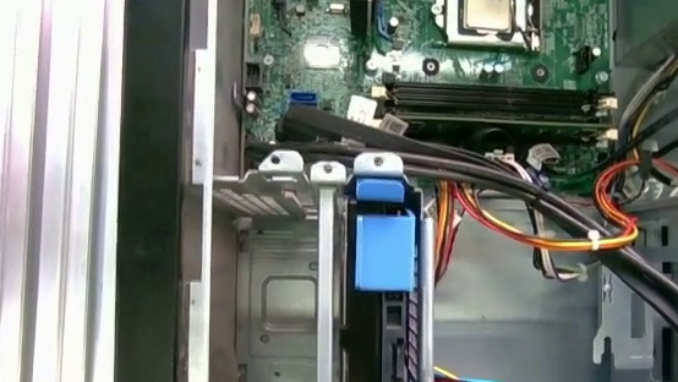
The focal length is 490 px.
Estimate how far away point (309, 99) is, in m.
0.304
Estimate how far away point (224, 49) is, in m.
0.254
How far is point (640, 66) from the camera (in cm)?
34.0
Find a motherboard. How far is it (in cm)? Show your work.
Location: (480, 45)
Edges: (244, 69), (610, 69)
Size in the image = 610 − 244 = 366 px
Real size ≈ 24.4 cm
Distance from the camera = focal length × real size / size in the image = 490 × 24.4 / 366 = 32.7 cm
